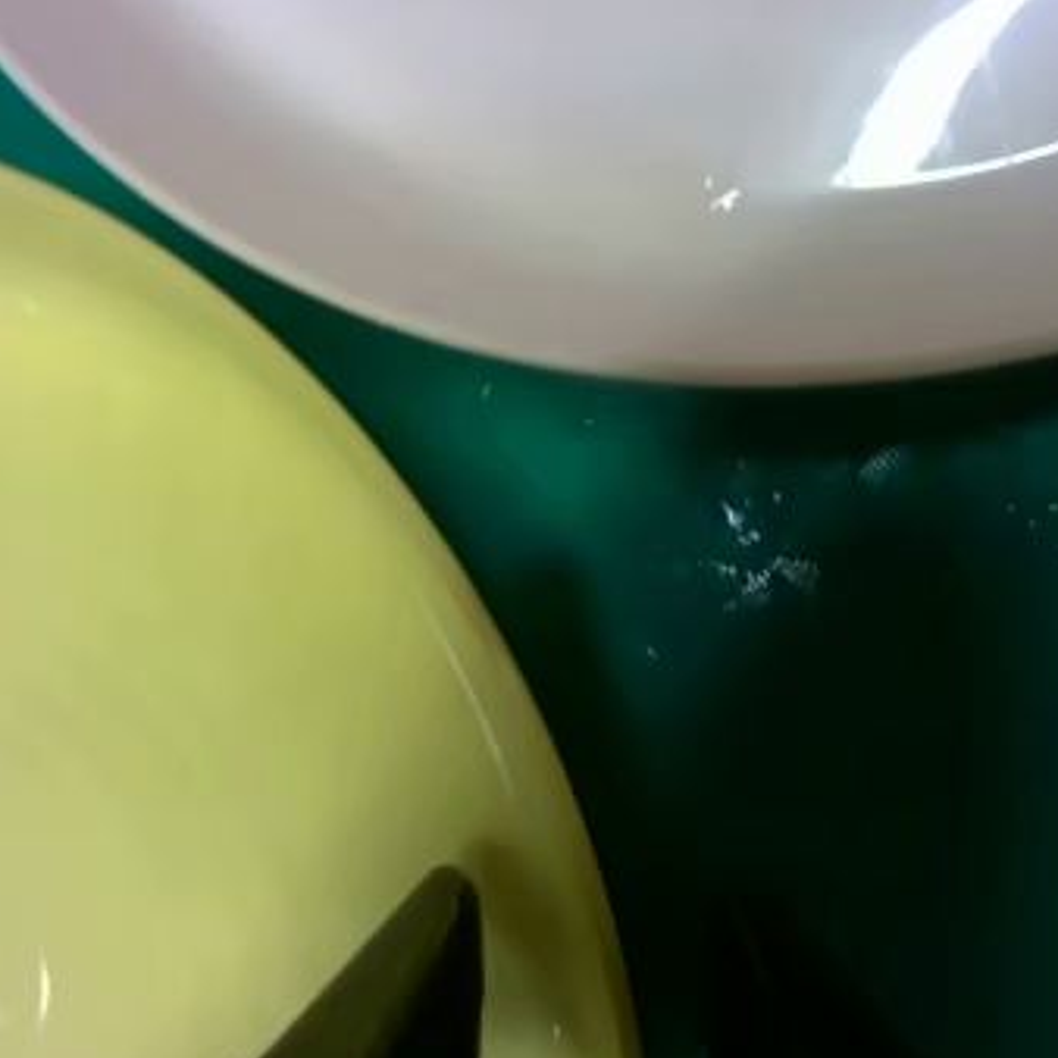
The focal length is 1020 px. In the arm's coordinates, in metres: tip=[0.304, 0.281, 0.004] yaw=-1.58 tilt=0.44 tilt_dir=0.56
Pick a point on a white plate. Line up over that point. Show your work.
White plate: pixel (705, 186)
Going straight down, the gripper lands at: (595, 912)
Gap right in the picture ≈ 0.010 m
Gap up in the picture ≈ 0.068 m
Picture right, in the arm's axes = (cos(yaw), sin(yaw)) = (cos(-1.58), sin(-1.58)) = (-0.009, -1.000)
Picture up, in the arm's axes = (-sin(yaw), cos(yaw)) = (1.000, -0.009)
Move = gap right × picture right + gap up × picture up = 0.010 × (-0.009, -1.000) + 0.068 × (1.000, -0.009) = (0.068, -0.011) m
Target = tip + move = (0.304, 0.281) + (0.068, -0.011) = (0.372, 0.270) m
Length of the move = √(0.068² + (-0.011)²) = 0.069 m
Lined up to begin with (within 0.02 m)? 0.069 ≥ 0.02, so no
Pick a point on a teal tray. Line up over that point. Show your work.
Teal tray: pixel (921, 621)
Going straight down, the gripper lands at: (595, 912)
Gap right in the picture ≈ 0.030 m
Gap up in the picture ≈ 0.029 m
Picture right, in the arm's axes = (cos(yaw), sin(yaw)) = (cos(-1.58), sin(-1.58)) = (-0.009, -1.000)
Picture up, in the arm's axes = (-sin(yaw), cos(yaw)) = (1.000, -0.009)
Move = gap right × picture right + gap up × picture up = 0.030 × (-0.009, -1.000) + 0.029 × (1.000, -0.009) = (0.029, -0.030) m
Target = tip + move = (0.304, 0.281) + (0.029, -0.030) = (0.333, 0.251) m
Length of the move = √(0.029² + (-0.030)²) = 0.042 m
Lined up to begin with (within 0.02 m)? 0.042 ≥ 0.02, so no
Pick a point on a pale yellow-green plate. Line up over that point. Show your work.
Pale yellow-green plate: pixel (67, 715)
Going straight down, the gripper lands at: (595, 912)
Gap right in the picture ≈ -0.062 m
Gap up in the picture ≈ 0.014 m
Picture right, in the arm's axes = (cos(yaw), sin(yaw)) = (cos(-1.58), sin(-1.58)) = (-0.009, -1.000)
Picture up, in the arm's axes = (-sin(yaw), cos(yaw)) = (1.000, -0.009)
Move = gap right × picture right + gap up × picture up = -0.062 × (-0.009, -1.000) + 0.014 × (1.000, -0.009) = (0.015, 0.062) m
Target = tip + move = (0.304, 0.281) + (0.015, 0.062) = (0.319, 0.343) m
Length of the move = √(0.015² + 0.062²) = 0.064 m
Lined up to begin with (within 0.02 m)? 0.064 ≥ 0.02, so no
